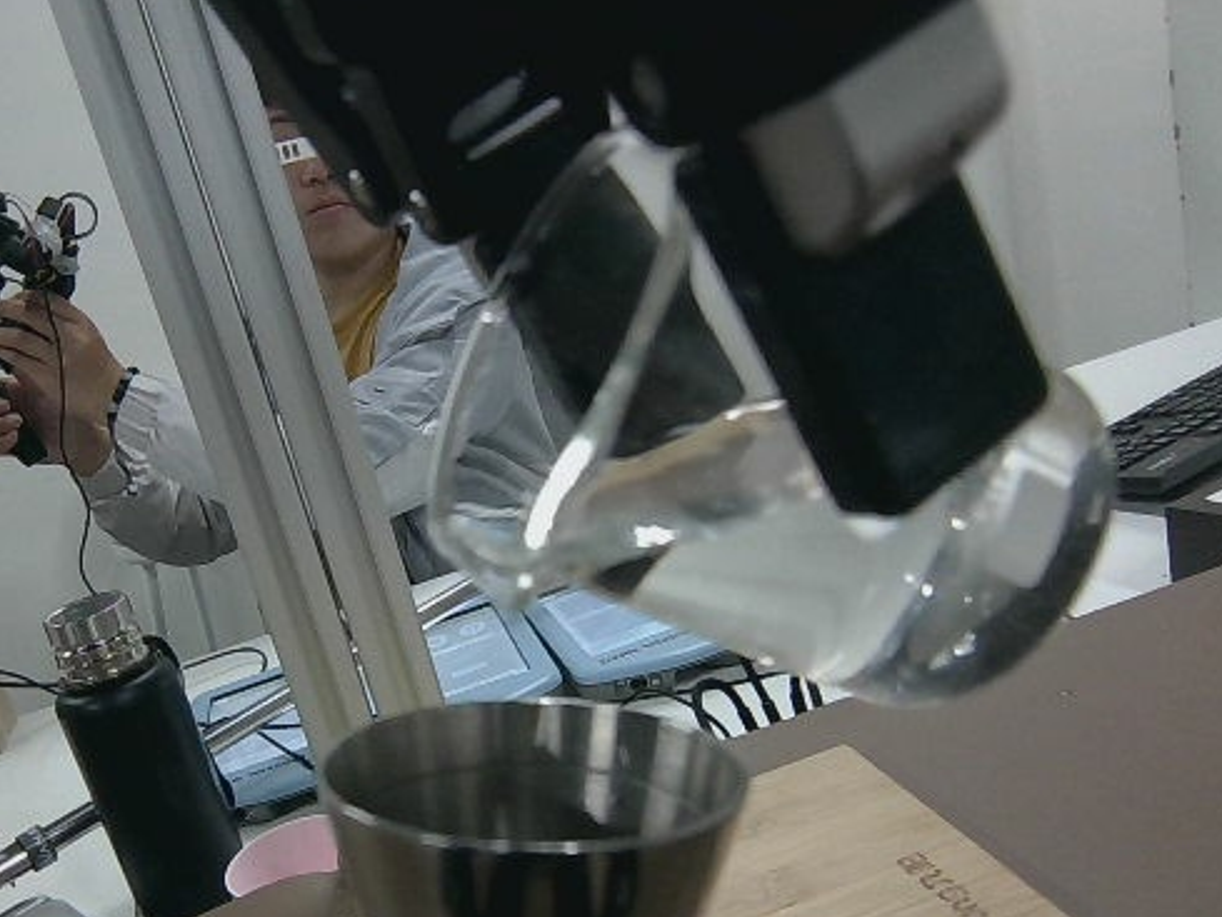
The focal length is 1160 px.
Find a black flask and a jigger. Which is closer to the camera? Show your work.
Black flask: pixel (123, 708), depth ≈ 64.2 cm
Jigger: pixel (533, 845), depth ≈ 12.0 cm
Comparison: 12.0 < 64.2
Answer: jigger
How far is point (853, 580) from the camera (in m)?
0.154
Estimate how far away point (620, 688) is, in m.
0.848
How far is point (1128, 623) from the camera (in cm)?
56.3
